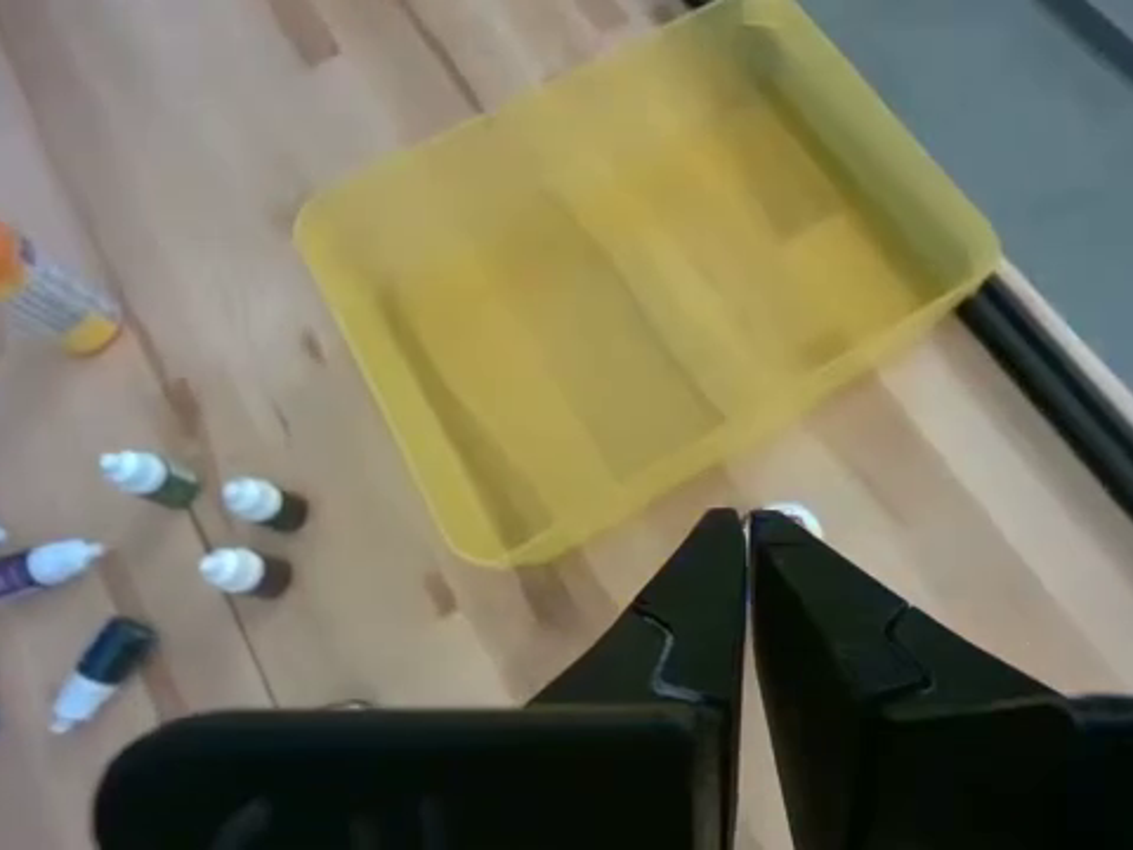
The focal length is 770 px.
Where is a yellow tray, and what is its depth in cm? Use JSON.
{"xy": [645, 258], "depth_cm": 39.5}
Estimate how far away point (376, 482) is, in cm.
35.9
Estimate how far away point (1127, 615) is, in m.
0.333
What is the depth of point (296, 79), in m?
0.440
